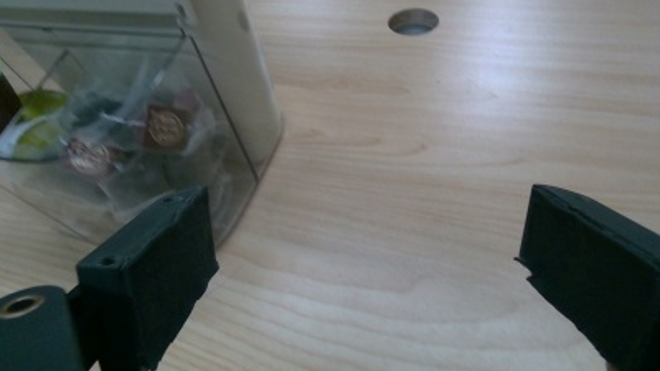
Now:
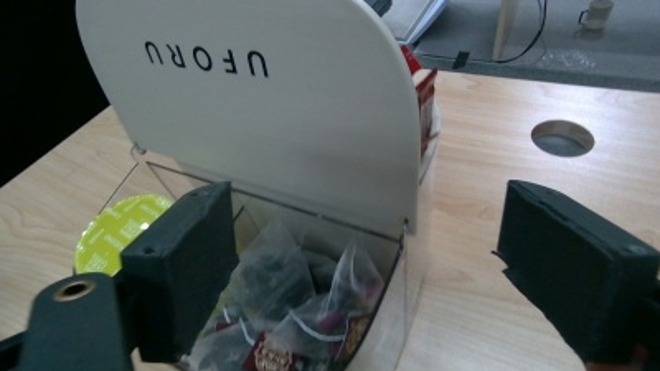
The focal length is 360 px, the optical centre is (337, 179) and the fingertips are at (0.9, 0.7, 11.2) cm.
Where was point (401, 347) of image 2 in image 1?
[253, 191]
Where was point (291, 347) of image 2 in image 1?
[104, 144]
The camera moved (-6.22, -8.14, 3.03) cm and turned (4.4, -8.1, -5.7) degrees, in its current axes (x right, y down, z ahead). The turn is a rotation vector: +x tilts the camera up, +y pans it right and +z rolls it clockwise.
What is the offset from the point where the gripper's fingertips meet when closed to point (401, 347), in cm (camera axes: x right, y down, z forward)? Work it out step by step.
Same point in image 1: (253, 191)
Lens distortion: small
With the camera's turn undone = (253, 191) rotated by (-4.4, 8.1, 5.7) degrees = (303, 212)
Shift in y = 212 - 347 = -135 px
Pixels from centre = 212 - 179 = 33 px
Depth = (focal length · move down - pixels from centre · move ahead) / shift = (360 · (-8.14) - 33 · 3.03) / (-135) = (-2930.4 - 99.99) / (-135) = -3030.39 / (-135) = 22.4 cm
Right of the camera = (x - centre x) · depth / focal length = (401 - 337) · 22.4 / 360 = 4.0 cm
Down from the camera = (y - centre y) · depth / focal length = (347 - 179) · 22.4 / 360 = 10.5 cm
From the fingertips = (right, down, depth) - fingertips = (4.0, 10.5, 22.4) - (0.9, 0.7, 11.2) = (3.1, 9.8, 11.2) cm
Would the fingertips close on that exact spot? no
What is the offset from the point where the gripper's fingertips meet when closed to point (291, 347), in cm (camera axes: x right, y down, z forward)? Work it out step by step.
Same point in image 1: (104, 144)
Lens distortion: small
With the camera's turn undone = (104, 144) rotated by (-4.4, 8.1, 5.7) degrees = (175, 155)
Shift in y = 155 - 347 = -192 px
Pixels from centre = 155 - 179 = -24 px
Depth = (focal length · move down - pixels from centre · move ahead) / shift = (360 · (-8.14) - (-24) · 3.03) / (-192) = (-2930.4 - (-72.72)) / (-192) = -2857.68 / (-192) = 14.9 cm
Right of the camera = (x - centre x) · depth / focal length = (291 - 337) · 14.9 / 360 = -1.9 cm
Down from the camera = (y - centre y) · depth / focal length = (347 - 179) · 14.9 / 360 = 7.0 cm
From the fingertips = (right, down, depth) - fingertips = (-1.9, 7.0, 14.9) - (0.9, 0.7, 11.2) = (-2.8, 6.3, 3.7) cm
Would the fingertips close on that exact spot? no
